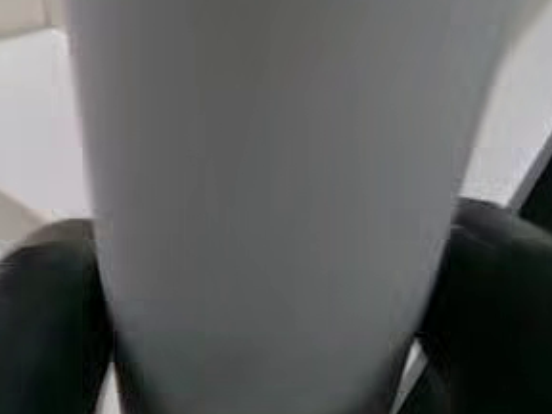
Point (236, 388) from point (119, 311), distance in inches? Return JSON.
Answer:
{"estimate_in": 0.5}
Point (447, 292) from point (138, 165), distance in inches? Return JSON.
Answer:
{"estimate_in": 1.4}
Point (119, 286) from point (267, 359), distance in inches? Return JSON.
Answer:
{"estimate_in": 0.6}
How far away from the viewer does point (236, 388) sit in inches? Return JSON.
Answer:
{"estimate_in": 2.8}
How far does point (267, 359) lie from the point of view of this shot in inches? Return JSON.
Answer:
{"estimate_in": 2.7}
